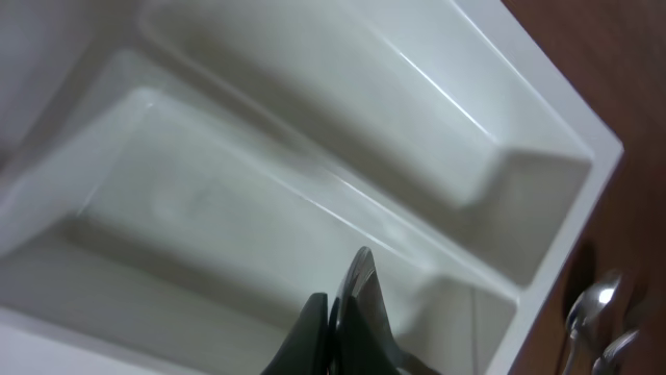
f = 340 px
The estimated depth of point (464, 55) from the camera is 7.4 inches.
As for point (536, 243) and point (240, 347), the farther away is point (536, 243).
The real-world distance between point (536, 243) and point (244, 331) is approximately 7.3 inches.
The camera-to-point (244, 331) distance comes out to 7.2 inches.
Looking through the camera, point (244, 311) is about 7.3 inches away.
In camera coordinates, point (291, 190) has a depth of 7.5 inches.
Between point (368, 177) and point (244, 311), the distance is 4.1 inches.
